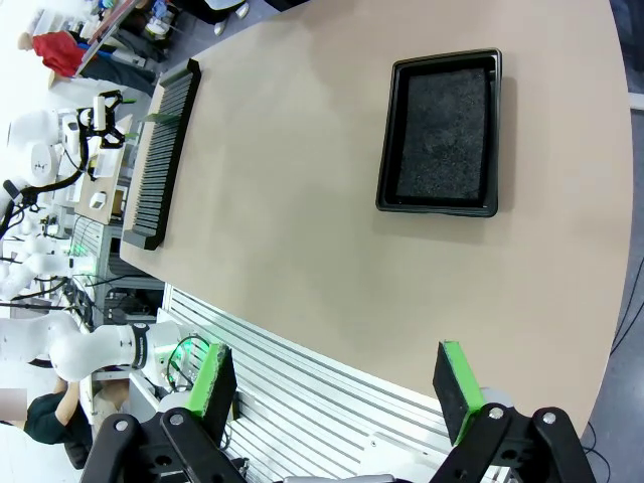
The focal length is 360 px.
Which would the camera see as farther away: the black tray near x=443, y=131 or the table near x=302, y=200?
The table
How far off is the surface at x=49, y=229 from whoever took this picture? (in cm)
~299.7 cm
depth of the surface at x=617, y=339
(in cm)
~91.4 cm
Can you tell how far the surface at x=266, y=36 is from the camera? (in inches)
~25.4 in
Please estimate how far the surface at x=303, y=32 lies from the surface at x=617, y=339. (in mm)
~1300 mm
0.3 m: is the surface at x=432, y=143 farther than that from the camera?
Yes
